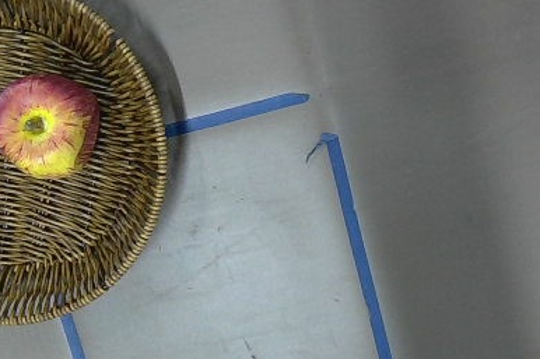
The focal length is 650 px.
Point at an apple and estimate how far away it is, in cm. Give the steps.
Position in the image: (45, 116)
Edges: (22, 169), (67, 79)
Size in pixels = sqrt((67 - 22)**2 + (169 - 79)**2) = 101 px
Actual size ~ 6.5 cm
Depth = focal length * actual size / size in pixels = 650 * 6.5 / 101 = 41.8 cm
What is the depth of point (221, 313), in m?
0.497
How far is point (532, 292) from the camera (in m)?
0.491
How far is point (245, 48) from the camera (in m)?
0.469
